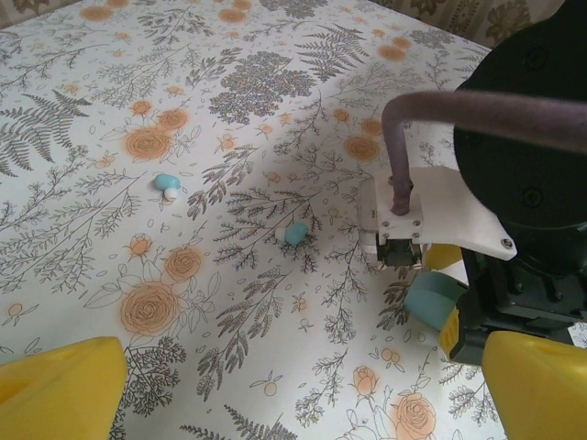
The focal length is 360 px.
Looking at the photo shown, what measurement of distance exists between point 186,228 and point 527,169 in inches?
10.06

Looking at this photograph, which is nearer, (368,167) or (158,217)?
(158,217)

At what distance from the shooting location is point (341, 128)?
401mm

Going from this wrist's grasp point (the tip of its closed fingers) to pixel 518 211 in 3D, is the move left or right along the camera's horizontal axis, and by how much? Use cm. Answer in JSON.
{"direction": "right", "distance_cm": 6.5}

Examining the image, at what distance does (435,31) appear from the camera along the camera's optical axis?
1.872 feet

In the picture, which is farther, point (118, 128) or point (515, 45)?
point (118, 128)

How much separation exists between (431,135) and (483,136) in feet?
1.071

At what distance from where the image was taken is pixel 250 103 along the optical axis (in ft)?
1.339

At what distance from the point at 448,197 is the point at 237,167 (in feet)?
0.711

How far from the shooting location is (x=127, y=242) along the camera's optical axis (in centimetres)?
28.6

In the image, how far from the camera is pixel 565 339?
0.638 ft

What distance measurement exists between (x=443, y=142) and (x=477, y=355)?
273 millimetres

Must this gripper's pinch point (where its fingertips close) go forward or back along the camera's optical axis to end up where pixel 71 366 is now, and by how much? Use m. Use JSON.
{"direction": "back", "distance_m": 0.017}

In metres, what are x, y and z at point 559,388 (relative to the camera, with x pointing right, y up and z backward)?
(0.051, -0.033, -0.069)

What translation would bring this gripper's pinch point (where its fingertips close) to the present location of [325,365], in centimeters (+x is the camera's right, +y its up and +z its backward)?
(1.8, -6.7, -15.7)

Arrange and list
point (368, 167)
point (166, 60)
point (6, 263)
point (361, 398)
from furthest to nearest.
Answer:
point (166, 60) > point (368, 167) > point (6, 263) > point (361, 398)

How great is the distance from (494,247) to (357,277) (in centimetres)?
13.1

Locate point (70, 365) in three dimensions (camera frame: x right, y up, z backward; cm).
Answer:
(-4.9, -3.2, -7.7)

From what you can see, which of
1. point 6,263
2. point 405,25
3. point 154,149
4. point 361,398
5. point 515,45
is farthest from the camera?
point 405,25

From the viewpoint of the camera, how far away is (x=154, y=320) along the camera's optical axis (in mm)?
253

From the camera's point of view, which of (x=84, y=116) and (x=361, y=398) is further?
(x=84, y=116)

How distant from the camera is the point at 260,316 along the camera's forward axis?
10.43 inches

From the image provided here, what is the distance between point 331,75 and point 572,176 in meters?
0.408

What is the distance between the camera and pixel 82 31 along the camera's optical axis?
17.68 inches

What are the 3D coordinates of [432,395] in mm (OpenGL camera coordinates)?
(95, -122, -247)

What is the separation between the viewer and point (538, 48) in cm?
9.5

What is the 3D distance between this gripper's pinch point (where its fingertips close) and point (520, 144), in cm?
8.5
